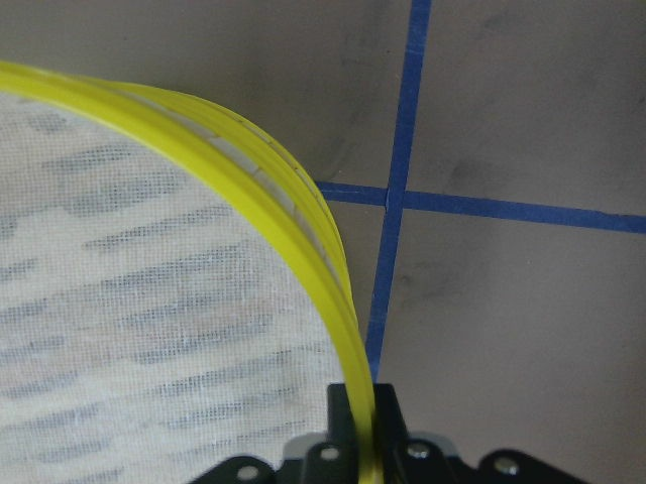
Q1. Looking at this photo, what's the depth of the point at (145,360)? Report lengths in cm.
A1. 16.1 cm

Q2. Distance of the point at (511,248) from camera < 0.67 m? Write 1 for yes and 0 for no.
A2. 1

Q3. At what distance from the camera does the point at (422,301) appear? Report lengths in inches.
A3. 10.8 in

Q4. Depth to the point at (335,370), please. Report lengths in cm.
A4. 15.9 cm

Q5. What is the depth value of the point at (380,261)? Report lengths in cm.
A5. 27.0 cm

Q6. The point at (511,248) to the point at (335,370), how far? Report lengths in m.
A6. 0.154 m

